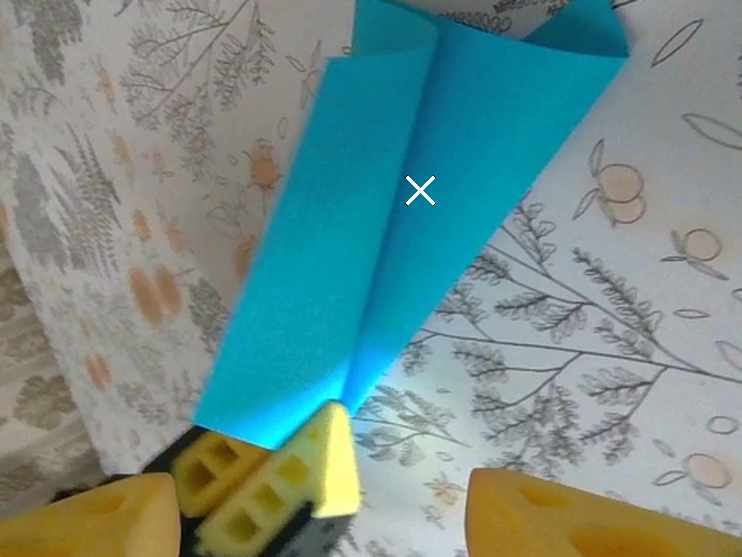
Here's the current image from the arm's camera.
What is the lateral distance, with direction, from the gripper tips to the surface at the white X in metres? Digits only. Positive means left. -0.028
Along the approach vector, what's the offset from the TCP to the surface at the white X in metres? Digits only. 0.086
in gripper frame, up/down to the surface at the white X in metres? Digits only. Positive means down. -0.022
